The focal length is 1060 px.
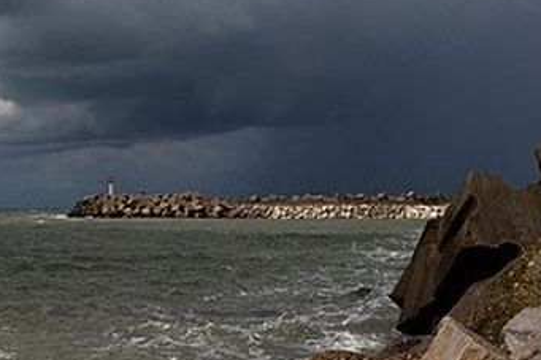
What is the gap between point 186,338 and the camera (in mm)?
17733

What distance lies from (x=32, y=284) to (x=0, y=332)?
30.1 ft

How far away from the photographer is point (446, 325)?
918 cm

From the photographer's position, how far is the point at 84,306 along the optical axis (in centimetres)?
2276

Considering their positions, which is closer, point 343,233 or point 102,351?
point 102,351

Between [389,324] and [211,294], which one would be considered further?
[211,294]

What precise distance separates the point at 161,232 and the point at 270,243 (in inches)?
597

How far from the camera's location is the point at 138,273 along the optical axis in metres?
31.6

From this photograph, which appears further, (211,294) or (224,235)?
(224,235)

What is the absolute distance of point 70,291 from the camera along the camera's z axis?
2617 cm

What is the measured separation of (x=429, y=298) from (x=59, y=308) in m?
9.27

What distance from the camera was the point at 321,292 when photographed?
82.8ft

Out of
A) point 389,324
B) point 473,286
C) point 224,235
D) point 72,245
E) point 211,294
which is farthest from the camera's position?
point 224,235

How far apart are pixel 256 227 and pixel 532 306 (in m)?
62.4

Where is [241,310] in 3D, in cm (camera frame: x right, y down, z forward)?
(-60, 271, 2196)

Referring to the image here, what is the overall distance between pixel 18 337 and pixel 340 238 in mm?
36626

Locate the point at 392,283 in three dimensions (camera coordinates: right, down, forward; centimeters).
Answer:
(318, 269, 2751)

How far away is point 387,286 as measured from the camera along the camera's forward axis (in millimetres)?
26461

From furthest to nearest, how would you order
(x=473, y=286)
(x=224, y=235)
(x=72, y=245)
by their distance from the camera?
(x=224, y=235), (x=72, y=245), (x=473, y=286)

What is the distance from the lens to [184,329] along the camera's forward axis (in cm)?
1900

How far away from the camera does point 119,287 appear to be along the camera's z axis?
88.7 ft

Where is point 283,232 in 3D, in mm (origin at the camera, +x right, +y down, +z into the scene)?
(768, 3186, 64132)

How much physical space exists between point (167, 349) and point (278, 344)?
180 centimetres
